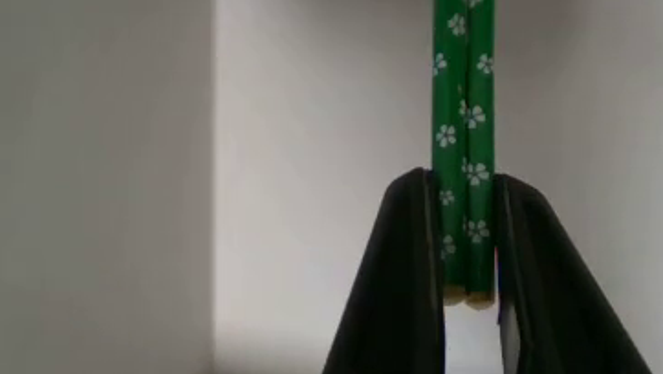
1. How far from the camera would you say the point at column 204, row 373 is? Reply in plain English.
The point at column 204, row 373 sits about 10.0 in away.
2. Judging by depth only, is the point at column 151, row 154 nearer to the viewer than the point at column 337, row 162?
Yes.
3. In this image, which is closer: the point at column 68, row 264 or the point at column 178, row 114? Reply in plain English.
The point at column 68, row 264 is nearer the lens.
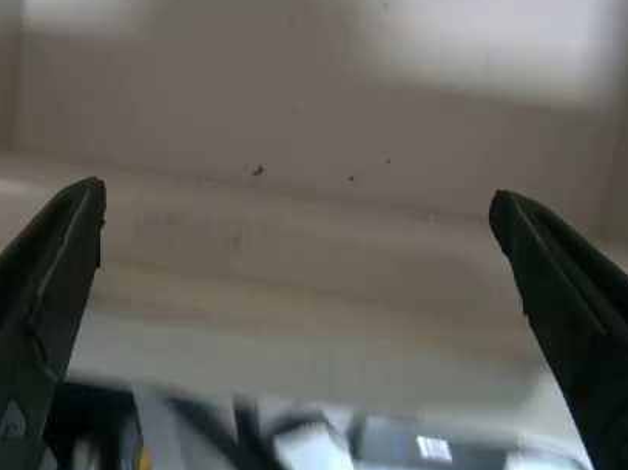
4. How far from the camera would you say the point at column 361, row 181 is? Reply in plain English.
The point at column 361, row 181 sits about 11.2 in away.
